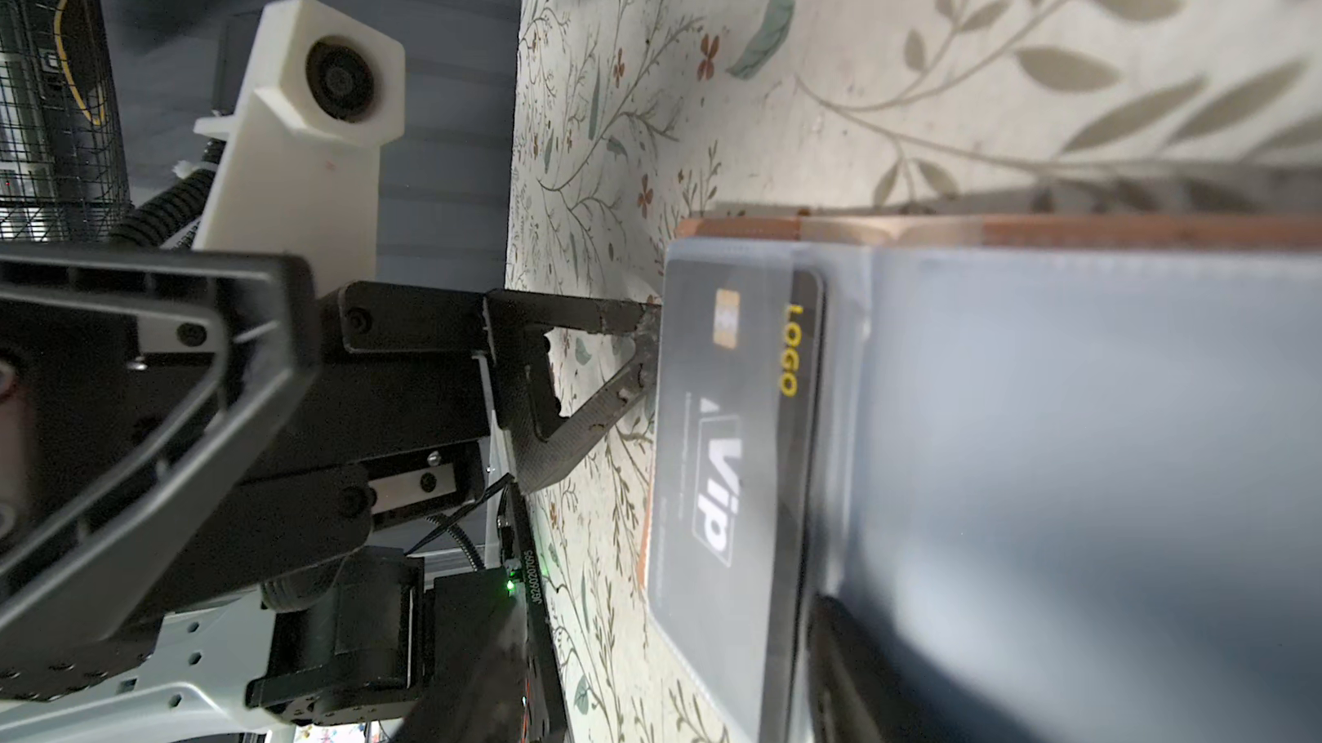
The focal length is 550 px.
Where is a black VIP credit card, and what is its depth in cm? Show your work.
Location: (743, 314)
Endpoints: (716, 700), (746, 265)
Size in the image = sqrt((746 - 716)**2 + (700 - 265)**2) = 436 px
True size ~ 8.6 cm
Distance from the camera = focal length * true size / size in the image = 550 * 8.6 / 436 = 10.8 cm
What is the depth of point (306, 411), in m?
0.142
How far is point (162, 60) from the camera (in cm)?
44.8
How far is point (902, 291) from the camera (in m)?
0.080
